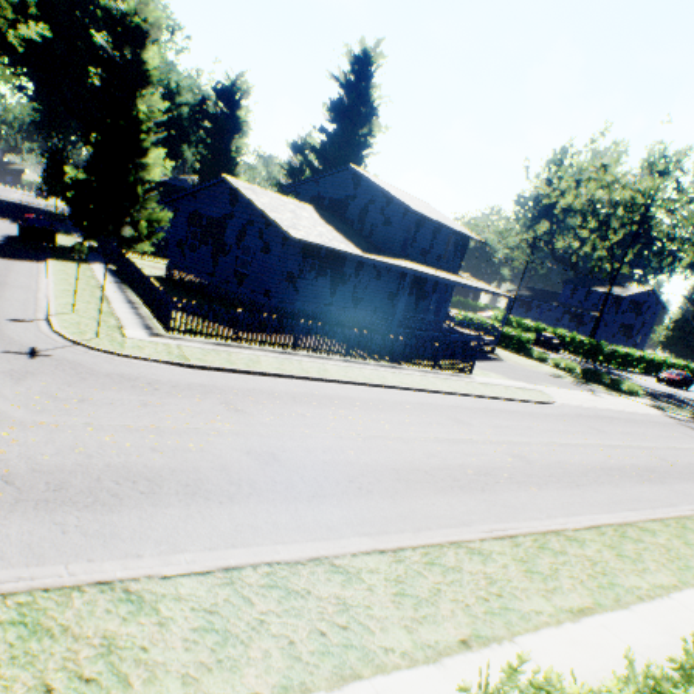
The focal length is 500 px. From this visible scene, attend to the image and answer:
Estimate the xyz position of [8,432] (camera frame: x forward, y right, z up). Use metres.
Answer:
(7.93, -5.59, -1.43)

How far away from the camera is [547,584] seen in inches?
296

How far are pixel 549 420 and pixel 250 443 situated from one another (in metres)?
14.1

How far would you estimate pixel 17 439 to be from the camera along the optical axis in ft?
25.7

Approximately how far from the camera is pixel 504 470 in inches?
496

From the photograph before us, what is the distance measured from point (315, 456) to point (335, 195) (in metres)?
29.8

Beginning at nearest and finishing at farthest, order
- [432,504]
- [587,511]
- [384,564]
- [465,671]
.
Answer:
[465,671] < [384,564] < [432,504] < [587,511]

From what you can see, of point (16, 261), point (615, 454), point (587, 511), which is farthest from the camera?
point (16, 261)

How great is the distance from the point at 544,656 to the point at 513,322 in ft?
206

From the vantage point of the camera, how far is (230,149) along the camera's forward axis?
60401 mm

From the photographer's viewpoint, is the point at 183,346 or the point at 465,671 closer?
the point at 465,671

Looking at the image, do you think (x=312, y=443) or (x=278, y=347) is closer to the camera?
(x=312, y=443)

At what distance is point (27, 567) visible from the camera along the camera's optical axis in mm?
5232

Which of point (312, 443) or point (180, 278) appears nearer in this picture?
point (312, 443)

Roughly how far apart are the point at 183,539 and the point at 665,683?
18.0 ft

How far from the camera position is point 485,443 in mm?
14434

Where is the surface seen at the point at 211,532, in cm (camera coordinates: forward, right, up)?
(677, -192, -263)

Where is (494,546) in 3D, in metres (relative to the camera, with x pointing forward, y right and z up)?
(8.30, 2.53, -3.43)

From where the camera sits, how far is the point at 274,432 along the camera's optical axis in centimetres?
1098

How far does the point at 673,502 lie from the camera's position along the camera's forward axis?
44.8ft

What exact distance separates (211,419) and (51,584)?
5942mm

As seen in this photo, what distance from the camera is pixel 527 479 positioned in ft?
40.6

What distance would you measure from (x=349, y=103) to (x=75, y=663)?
56.8 meters
